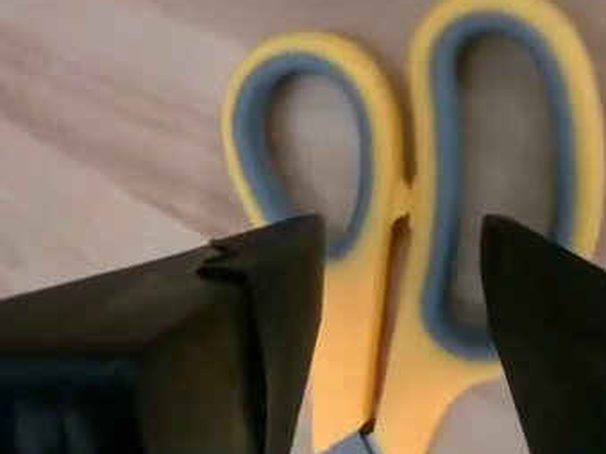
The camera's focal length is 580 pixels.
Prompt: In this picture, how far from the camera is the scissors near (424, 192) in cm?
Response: 11 centimeters.

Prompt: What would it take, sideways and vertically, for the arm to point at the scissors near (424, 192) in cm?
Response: 0 centimeters to the right and 1 centimeter up.

